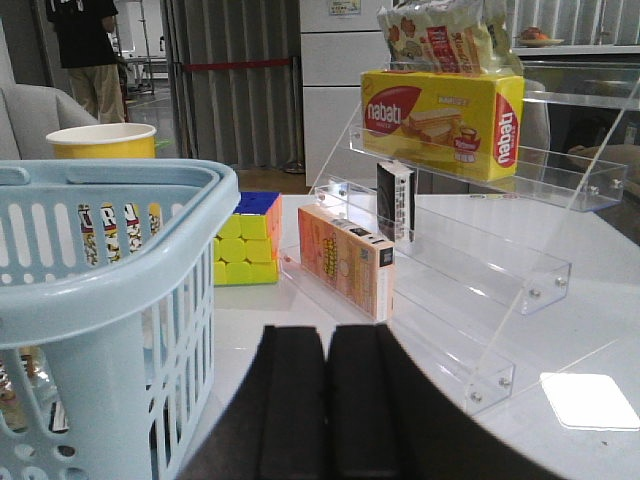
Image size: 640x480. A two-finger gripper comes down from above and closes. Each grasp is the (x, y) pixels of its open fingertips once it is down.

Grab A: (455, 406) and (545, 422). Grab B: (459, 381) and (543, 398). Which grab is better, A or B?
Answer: B

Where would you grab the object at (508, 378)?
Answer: [[468, 390], [541, 378]]

